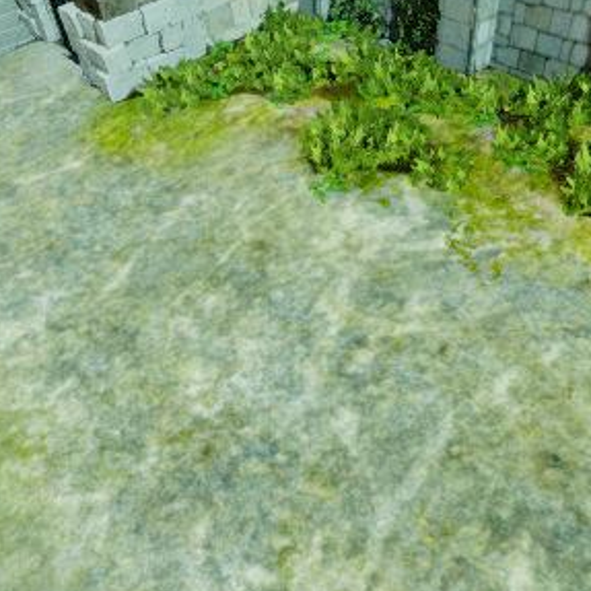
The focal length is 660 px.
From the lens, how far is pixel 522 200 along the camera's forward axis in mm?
7880

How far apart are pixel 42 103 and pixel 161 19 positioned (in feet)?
9.72

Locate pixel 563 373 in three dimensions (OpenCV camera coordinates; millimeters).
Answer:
(2357, 680, 6113)

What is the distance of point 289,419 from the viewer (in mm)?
6399

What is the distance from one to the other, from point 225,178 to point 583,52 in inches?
203

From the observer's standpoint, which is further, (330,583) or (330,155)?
(330,155)

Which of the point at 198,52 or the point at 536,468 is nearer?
the point at 536,468

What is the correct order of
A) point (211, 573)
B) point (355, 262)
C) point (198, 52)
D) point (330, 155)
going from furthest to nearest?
point (198, 52) > point (330, 155) > point (355, 262) > point (211, 573)

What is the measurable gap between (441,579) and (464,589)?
17 centimetres

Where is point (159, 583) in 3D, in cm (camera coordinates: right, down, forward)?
(-113, 235, 542)

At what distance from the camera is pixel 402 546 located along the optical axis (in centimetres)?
525

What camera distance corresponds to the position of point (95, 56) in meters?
10.9

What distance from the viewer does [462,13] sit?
978 centimetres

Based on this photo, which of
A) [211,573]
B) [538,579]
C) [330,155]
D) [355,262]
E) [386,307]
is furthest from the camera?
[330,155]

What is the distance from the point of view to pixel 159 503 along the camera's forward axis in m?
5.96

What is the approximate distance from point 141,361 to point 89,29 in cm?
662

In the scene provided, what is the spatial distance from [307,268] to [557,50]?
496 centimetres

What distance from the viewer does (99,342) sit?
745 centimetres

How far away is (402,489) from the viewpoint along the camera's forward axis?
564 cm

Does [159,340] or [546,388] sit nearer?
[546,388]

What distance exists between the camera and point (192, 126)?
10434mm

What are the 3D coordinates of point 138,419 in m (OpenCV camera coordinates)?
(-1.61, 1.24, 6.64)

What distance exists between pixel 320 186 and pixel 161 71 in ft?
15.1
